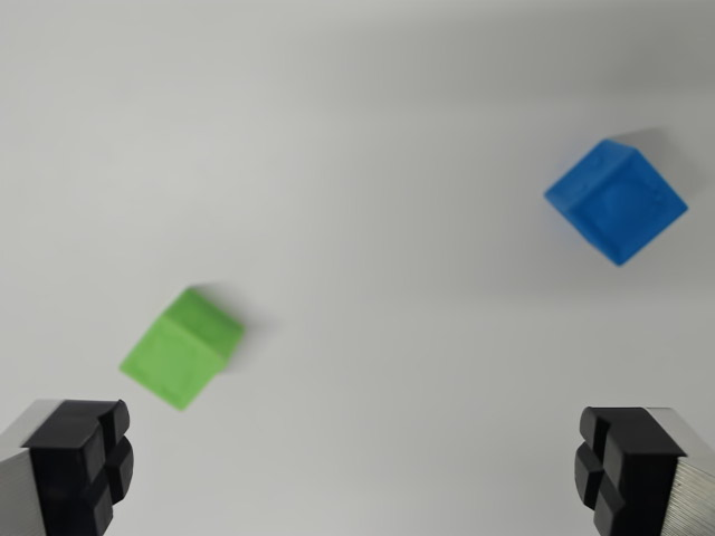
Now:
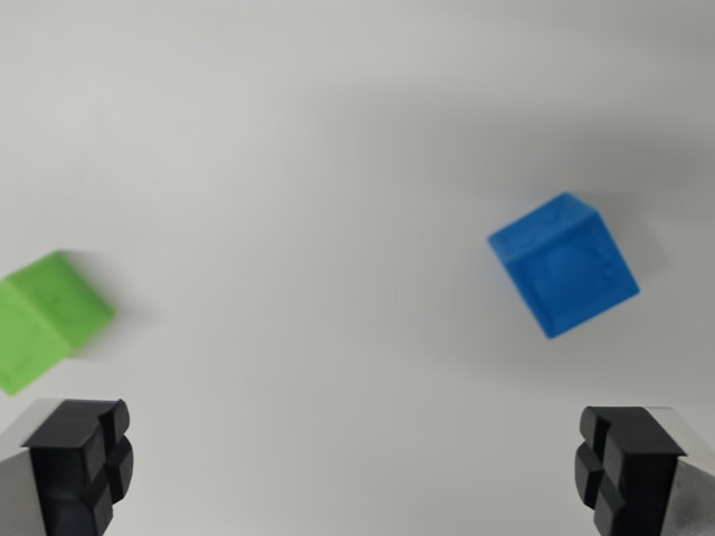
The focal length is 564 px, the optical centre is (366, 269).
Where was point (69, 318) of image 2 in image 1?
[214, 338]
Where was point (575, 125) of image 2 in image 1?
[600, 79]
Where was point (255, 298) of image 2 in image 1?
[355, 290]
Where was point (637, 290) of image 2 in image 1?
[686, 208]
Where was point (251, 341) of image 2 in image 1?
[359, 327]
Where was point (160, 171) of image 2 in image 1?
[257, 202]
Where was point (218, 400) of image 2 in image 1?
[341, 383]
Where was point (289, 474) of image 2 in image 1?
[414, 434]
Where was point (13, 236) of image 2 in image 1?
[151, 283]
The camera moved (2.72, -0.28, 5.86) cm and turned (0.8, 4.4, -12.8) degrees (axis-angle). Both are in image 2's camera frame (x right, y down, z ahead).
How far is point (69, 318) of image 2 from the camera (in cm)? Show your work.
In image 1: (214, 338)
Lens distortion: small
Corrected for the turn = (214, 338) rotated by (-0.8, -4.4, 12.8) degrees = (154, 307)
Disparity in x = 154 - 69 = 85 px
Pixels from centre = 154 - 366 = -212 px
Depth = (focal length * move right - pixels from centre * move ahead) / disparity = (564 * 2.72 - (-212) * 5.86) / 85 = (1534.08 - (-1242.32)) / 85 = 2776.4 / 85 = 32.7 cm
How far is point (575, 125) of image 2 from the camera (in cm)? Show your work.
In image 1: (600, 79)
Lens distortion: small
Corrected for the turn = (600, 79) rotated by (-0.8, -4.4, 12.8) degrees = (584, 143)
Disparity in y = 143 - 125 = 18 px
Pixels from centre = 143 - 269 = -126 px
Depth = (focal length * move down - pixels from centre * move ahead) / disparity = (564 * (-0.28) - (-126) * 5.86) / 18 = (-157.92 - (-738.36)) / 18 = 580.44 / 18 = 32.2 cm
